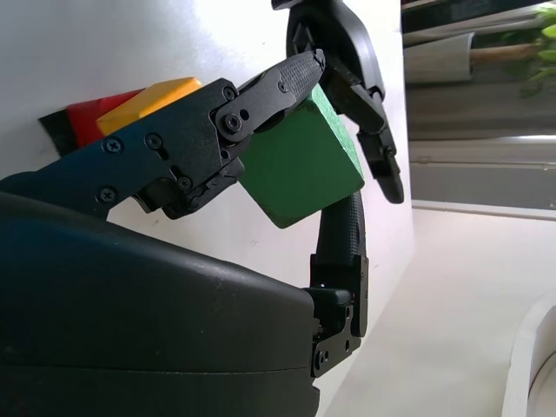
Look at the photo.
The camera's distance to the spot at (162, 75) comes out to 29.0 centimeters.
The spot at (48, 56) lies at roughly 22.3 centimeters from the camera.
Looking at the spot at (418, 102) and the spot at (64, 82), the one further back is the spot at (418, 102).
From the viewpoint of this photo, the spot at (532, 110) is 103.1 centimeters away.
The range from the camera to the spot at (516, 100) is 104.0 centimeters.
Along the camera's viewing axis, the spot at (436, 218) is 95.7 centimeters out.
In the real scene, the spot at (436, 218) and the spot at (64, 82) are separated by 93.3 centimeters, point to point.
